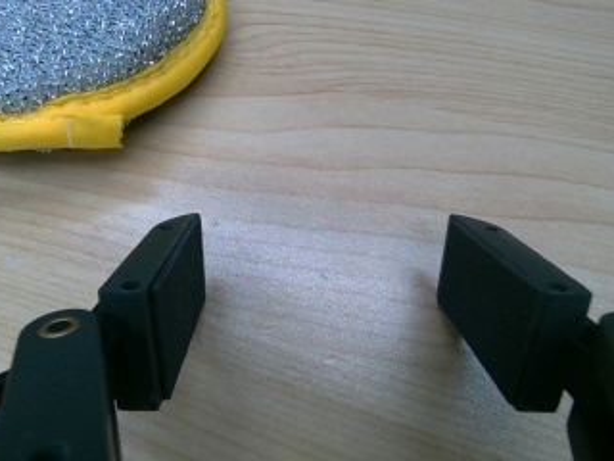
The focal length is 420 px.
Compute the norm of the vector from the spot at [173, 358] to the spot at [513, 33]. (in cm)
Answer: Approximately 16.8 cm.
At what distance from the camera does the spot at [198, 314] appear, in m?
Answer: Approximately 0.099 m.
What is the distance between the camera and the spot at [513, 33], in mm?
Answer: Approximately 162 mm.
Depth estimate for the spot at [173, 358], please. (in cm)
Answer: Approximately 7.1 cm.
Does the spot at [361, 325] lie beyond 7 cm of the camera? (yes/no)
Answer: Yes.
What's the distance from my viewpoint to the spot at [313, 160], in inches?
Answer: Approximately 5.1 in.
